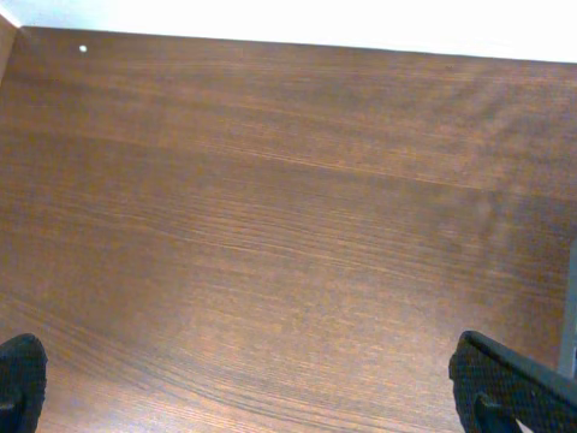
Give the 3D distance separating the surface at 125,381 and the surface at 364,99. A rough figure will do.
413 mm
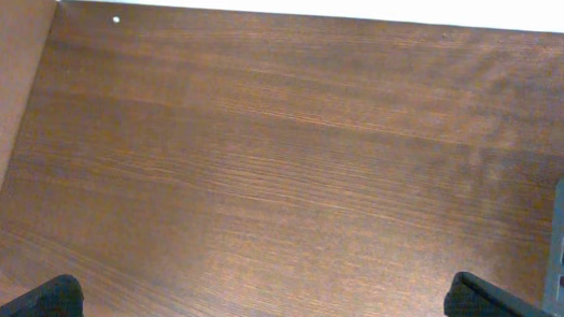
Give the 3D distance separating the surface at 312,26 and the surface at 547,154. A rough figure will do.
319 mm
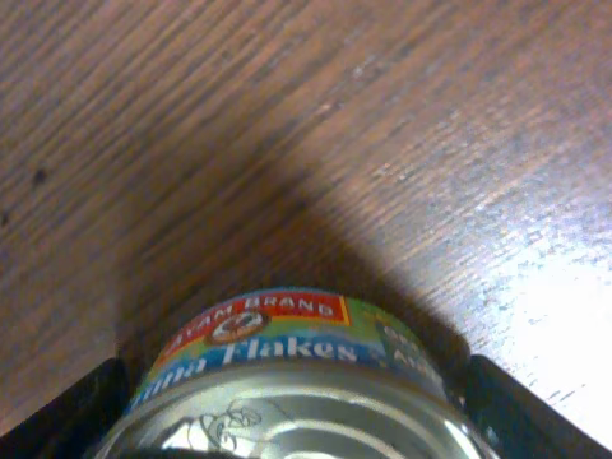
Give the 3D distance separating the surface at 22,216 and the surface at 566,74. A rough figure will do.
114 mm
